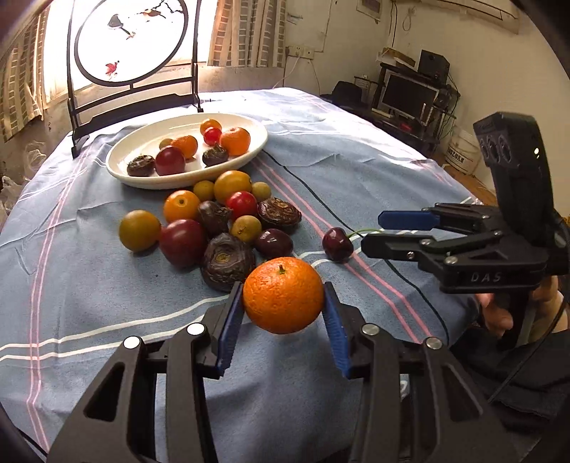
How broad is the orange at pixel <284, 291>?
4.1 centimetres

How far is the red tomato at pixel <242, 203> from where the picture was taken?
19.3 centimetres

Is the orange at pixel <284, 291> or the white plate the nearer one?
the orange

